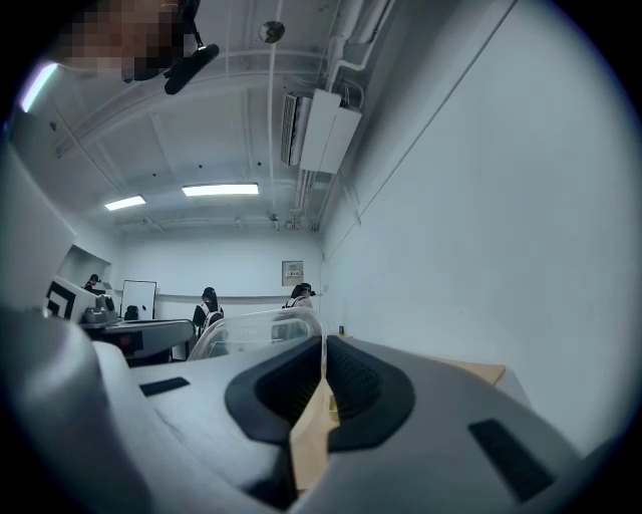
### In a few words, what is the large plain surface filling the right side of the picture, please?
A white wall

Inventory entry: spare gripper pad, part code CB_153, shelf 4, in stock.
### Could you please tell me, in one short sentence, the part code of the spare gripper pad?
The part code is CB_153.

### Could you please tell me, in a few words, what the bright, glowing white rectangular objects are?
Ceiling lights

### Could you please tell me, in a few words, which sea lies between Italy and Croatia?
The Adriatic Sea

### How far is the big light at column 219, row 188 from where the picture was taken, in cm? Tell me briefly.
Approximately 192 cm.

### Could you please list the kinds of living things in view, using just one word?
People

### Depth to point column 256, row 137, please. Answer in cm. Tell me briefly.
About 185 cm from the camera.

